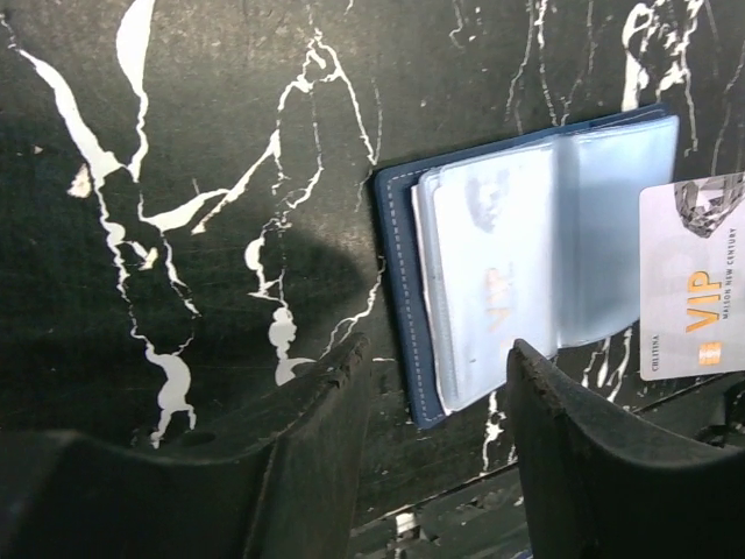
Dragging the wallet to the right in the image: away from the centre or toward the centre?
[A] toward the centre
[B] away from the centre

B

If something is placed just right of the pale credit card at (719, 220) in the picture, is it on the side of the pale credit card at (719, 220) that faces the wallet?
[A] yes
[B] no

B

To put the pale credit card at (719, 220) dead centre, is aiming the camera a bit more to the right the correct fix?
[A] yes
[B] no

A

